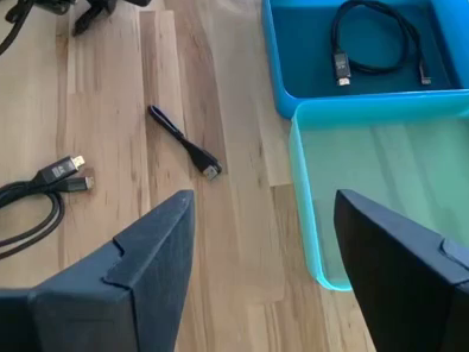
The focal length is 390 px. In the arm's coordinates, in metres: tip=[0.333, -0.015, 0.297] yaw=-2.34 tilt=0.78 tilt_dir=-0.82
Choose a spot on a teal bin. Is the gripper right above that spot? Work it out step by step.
Teal bin: at (429, 150)
Going straight down, the gripper lands at: (227, 282)
Offset right in the picture ≈ 0.244 m
Offset up in the picture ≈ 0.152 m
Picture right, in the arm's axes = (cos(yaw), sin(yaw)) = (cos(-2.34), sin(-2.34)) = (-0.696, -0.718)
Picture up, in the arm's axes = (-sin(yaw), cos(yaw)) = (0.718, -0.696)
Move = offset right * picture right + offset up * picture up = 0.244 * (-0.696, -0.718) + 0.152 * (0.718, -0.696) = (-0.061, -0.281) m
Target = tip + move = (0.333, -0.015) + (-0.061, -0.281) = (0.272, -0.296) m
Distance to move = sqrt((-0.061)^2 + (-0.281)^2) = 0.288 m
Lined up (within 0.02 m)? 0.288 >= 0.02, so no
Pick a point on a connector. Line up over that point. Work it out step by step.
Connector: at (64, 168)
Going straight down, the gripper lands at: (227, 282)
Offset right in the picture ≈ -0.175 m
Offset up in the picture ≈ 0.109 m
Picture right, in the arm's axes = (cos(yaw), sin(yaw)) = (cos(-2.34), sin(-2.34)) = (-0.696, -0.718)
Picture up, in the arm's axes = (-sin(yaw), cos(yaw)) = (0.718, -0.696)
Move = offset right * picture right + offset up * picture up = -0.175 * (-0.696, -0.718) + 0.109 * (0.718, -0.696) = (0.200, 0.050) m
Target = tip + move = (0.333, -0.015) + (0.200, 0.050) = (0.533, 0.035) m
Distance to move = sqrt(0.200^2 + 0.050^2) = 0.206 m
Lined up before moving (within 0.02 m)? 0.206 >= 0.02, so no
